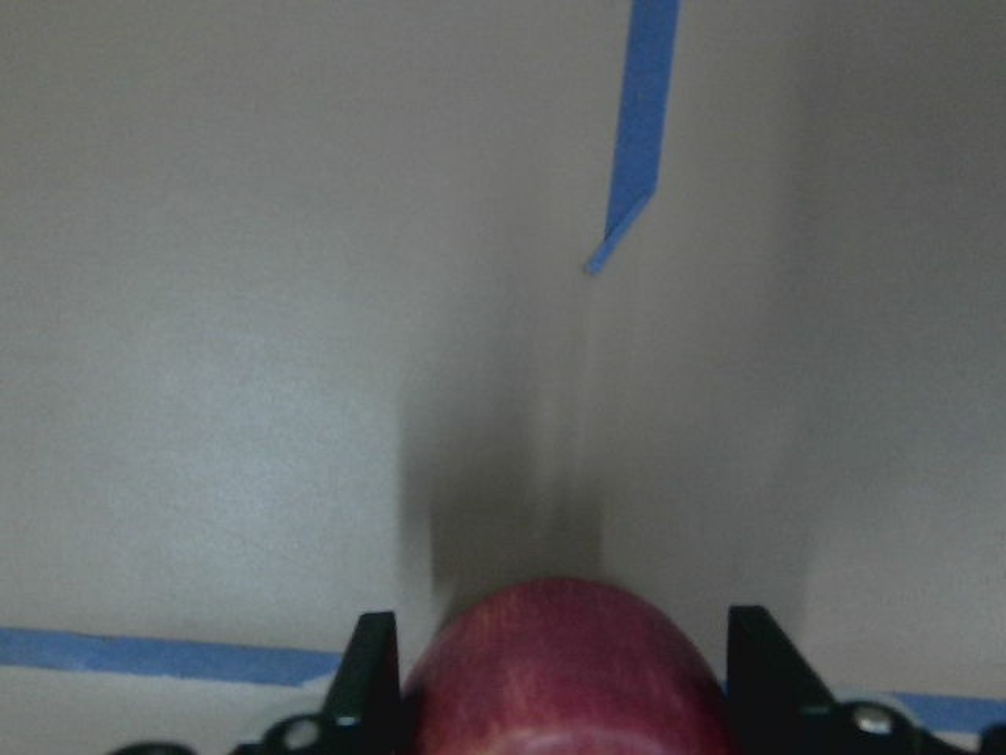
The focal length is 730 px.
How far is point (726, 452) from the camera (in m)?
0.167
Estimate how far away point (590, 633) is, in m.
0.145
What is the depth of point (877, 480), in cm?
16.9
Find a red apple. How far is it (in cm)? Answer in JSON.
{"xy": [557, 667], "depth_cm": 13.3}
